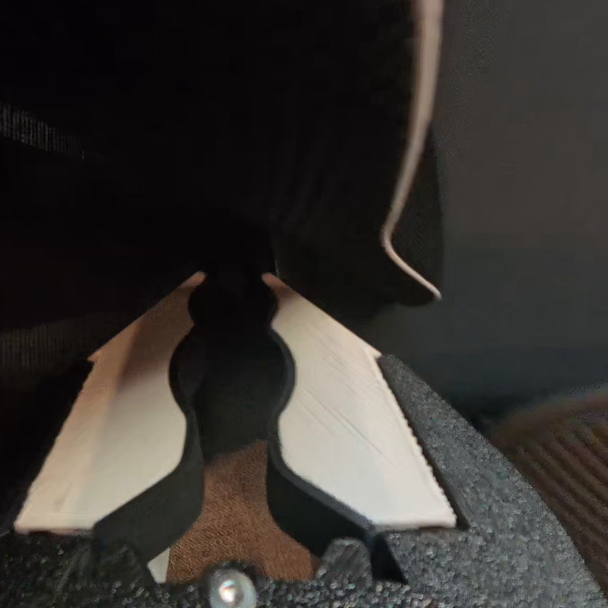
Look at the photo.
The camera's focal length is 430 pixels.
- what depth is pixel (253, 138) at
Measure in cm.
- ~5.2cm
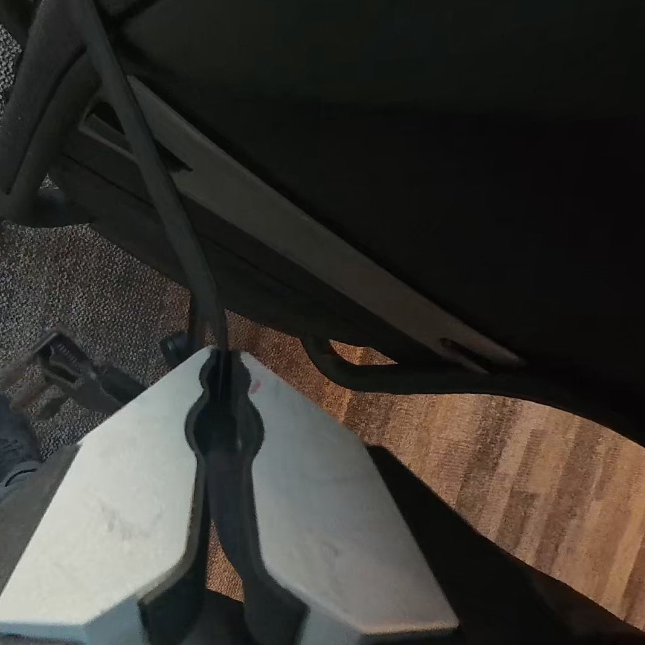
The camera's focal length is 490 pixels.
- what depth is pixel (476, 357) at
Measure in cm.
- ~48.3cm
